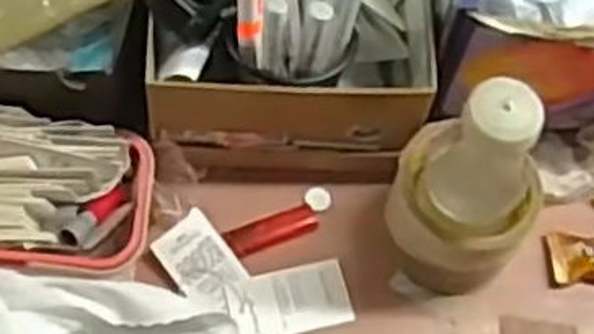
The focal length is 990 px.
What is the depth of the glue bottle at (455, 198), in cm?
60.0
